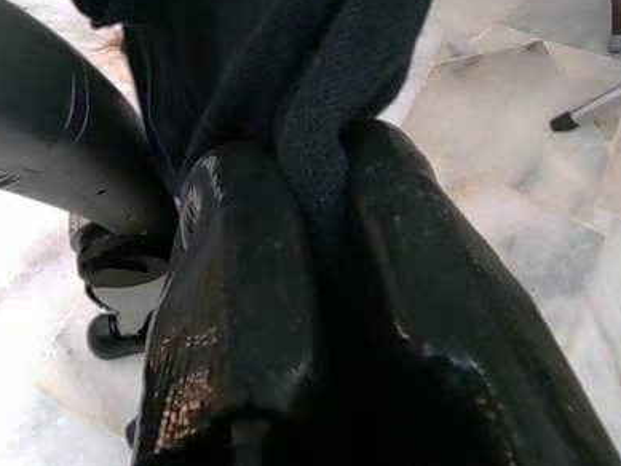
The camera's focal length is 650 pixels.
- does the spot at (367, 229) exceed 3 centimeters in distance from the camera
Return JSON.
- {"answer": true}
